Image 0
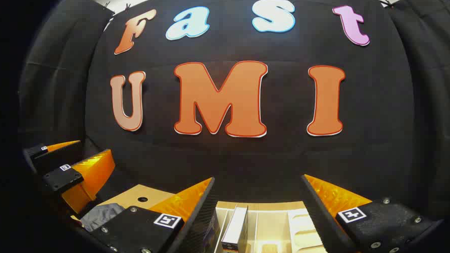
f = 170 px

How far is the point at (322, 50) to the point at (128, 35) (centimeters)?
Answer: 98.1 cm.
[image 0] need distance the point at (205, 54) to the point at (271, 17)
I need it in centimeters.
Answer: 31.2 cm.
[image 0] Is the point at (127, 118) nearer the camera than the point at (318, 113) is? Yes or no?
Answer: No.
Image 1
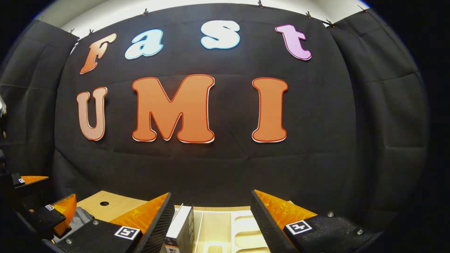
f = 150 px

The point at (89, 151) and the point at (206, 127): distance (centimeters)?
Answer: 68.8 cm.
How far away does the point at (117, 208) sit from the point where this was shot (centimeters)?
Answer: 49.2 cm.
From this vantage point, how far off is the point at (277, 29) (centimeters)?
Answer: 56.8 cm.
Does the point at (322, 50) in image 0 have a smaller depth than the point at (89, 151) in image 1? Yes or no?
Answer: Yes.
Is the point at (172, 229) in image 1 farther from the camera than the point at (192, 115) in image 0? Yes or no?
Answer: No.
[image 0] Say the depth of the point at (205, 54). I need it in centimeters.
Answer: 56.3 cm.
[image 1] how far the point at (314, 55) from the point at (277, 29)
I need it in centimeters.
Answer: 23.6 cm.
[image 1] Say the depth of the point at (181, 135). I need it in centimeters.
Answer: 58.1 cm.
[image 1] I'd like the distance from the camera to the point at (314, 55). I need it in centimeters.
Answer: 59.2 cm.
